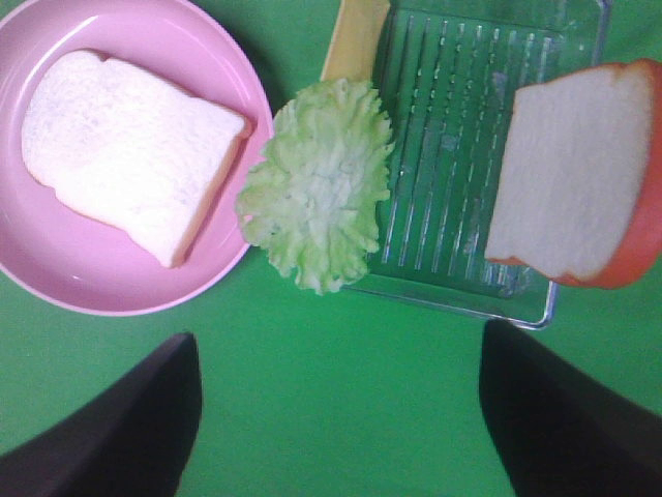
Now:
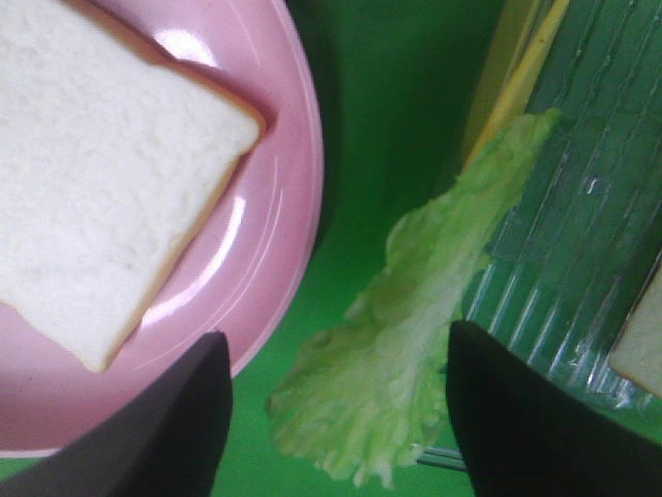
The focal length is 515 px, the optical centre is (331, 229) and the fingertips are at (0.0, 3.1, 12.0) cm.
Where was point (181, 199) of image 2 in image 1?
[208, 162]
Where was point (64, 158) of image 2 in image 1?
[152, 146]
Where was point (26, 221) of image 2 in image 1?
[134, 181]
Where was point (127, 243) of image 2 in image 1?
[182, 188]
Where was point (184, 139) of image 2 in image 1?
[208, 130]
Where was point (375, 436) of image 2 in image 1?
[305, 258]
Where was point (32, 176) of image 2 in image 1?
[137, 157]
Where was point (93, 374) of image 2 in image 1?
[165, 268]
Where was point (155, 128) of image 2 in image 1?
[194, 127]
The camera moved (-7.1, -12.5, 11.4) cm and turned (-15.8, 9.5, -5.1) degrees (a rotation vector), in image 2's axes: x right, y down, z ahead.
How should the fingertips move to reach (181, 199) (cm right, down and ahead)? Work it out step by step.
Match in image 1: (208, 162)
Lens distortion: small
Without the rotation = (208, 162) rotated by (15.8, -9.5, 5.1) degrees = (112, -18)
Shift in y = -18 − 199 = -217 px
Pixels from centre = -18 − 229 = -247 px
Depth = (focal length × move down − pixels from centre × move ahead) ÷ shift = (515 × (-12.5) − (-247) × 11.4) ÷ (-217) = (-6437.5 − (-2815.8)) ÷ (-217) = -3621.7 ÷ (-217) = 16.7 cm
Right of the camera = (x − centre x) × depth ÷ focal length = (181 − 331) × 16.7 ÷ 515 = -4.9 cm
Down from the camera = (y − centre y) × depth ÷ focal length = (199 − 229) × 16.7 ÷ 515 = -1.0 cm
Offset = (right, down, depth) − fingertips = (-4.9, -1.0, 16.7) − (0.0, 3.1, 12.0) = (-4.9, -4.1, 4.7) cm
Between the fingers? no
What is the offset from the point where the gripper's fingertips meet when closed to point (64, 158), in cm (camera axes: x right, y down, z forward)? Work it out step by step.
Match in image 1: (152, 146)
Lens distortion: small
Without the rotation = (152, 146) rotated by (15.8, -9.5, 5.1) degrees = (42, -48)
Shift in y = -48 − 158 = -206 px
Pixels from centre = -48 − 229 = -277 px
Depth = (focal length × move down − pixels from centre × move ahead) ÷ shift = (515 × (-12.5) − (-277) × 11.4) ÷ (-206) = (-6437.5 − (-3157.8)) ÷ (-206) = -3279.7 ÷ (-206) = 15.9 cm
Right of the camera ≈ -8.1 cm
Down from the camera ≈ -2.1 cm
Offset = (right, down, depth) − fingertips = (-8.1, -2.1, 15.9) − (0.0, 3.1, 12.0) = (-8.1, -5.2, 3.9) cm
Between the fingers? no
